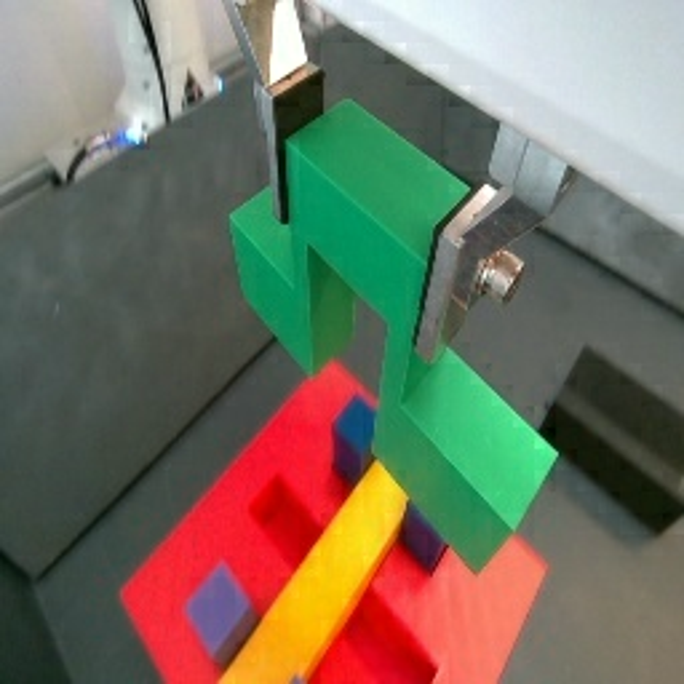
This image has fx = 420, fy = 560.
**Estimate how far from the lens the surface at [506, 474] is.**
Estimated at 159 mm.

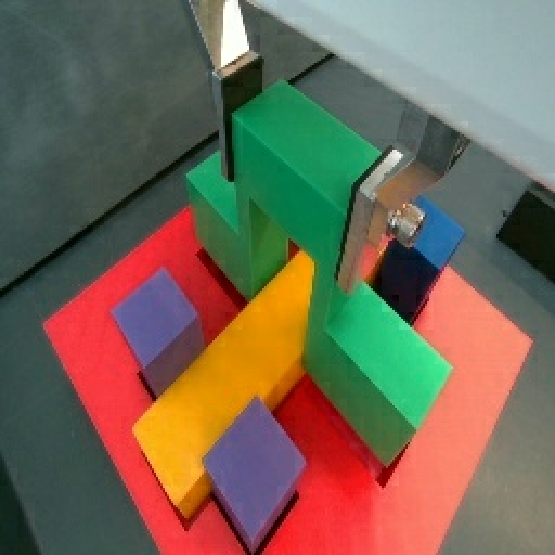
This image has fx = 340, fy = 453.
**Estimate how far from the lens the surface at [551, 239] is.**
Estimated at 300 mm.

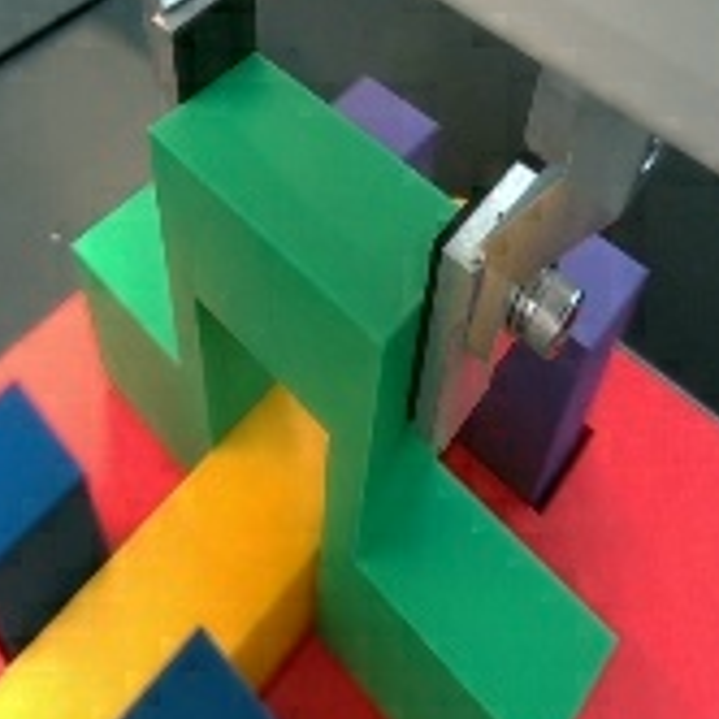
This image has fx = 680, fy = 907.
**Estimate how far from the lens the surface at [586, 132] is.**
Estimated at 101 mm.

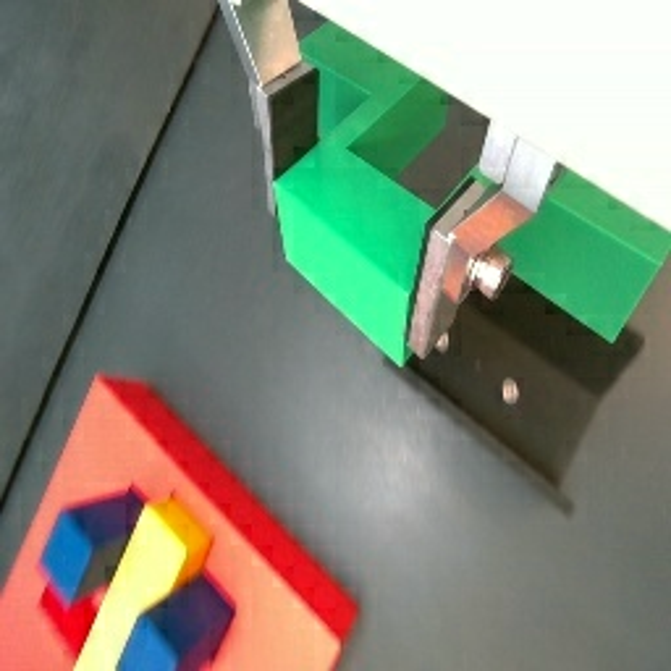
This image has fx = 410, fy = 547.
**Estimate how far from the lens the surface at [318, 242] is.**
Estimated at 156 mm.

